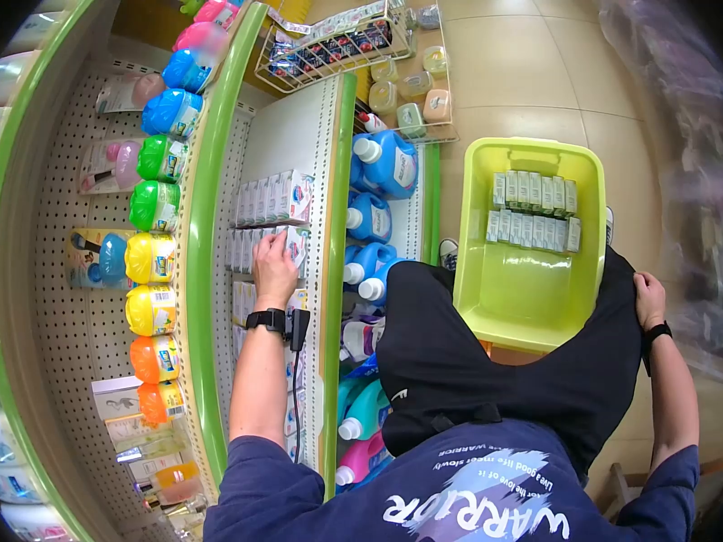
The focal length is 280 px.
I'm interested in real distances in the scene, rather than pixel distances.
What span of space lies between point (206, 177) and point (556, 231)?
34.34 inches

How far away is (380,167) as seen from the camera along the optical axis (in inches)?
27.01

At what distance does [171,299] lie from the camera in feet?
0.966

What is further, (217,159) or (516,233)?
(516,233)

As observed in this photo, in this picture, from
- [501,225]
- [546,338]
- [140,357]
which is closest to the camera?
[140,357]

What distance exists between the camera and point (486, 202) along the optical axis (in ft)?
2.704

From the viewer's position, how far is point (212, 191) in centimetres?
29.4

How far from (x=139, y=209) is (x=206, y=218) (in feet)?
0.328

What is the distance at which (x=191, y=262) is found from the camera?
28.8cm

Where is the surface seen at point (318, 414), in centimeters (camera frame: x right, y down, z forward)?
(-9.3, 31.0, 53.9)

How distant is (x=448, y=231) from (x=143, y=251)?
89.7 cm

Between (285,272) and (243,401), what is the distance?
20.9 centimetres

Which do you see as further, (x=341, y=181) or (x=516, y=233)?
(x=516, y=233)

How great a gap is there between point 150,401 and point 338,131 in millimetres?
579

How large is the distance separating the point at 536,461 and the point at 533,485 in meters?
0.027

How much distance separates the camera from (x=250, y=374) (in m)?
0.349

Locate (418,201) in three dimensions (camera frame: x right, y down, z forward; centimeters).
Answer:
(17.6, -21.6, 83.7)

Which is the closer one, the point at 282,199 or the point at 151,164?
the point at 151,164

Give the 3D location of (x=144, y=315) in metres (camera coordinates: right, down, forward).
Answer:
(-0.269, 0.052, 0.264)

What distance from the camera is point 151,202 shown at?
0.263 meters

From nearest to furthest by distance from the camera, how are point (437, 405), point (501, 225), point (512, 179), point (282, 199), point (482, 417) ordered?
point (482, 417)
point (437, 405)
point (282, 199)
point (512, 179)
point (501, 225)

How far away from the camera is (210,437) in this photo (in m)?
0.304

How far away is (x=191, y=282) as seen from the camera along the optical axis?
0.947 feet
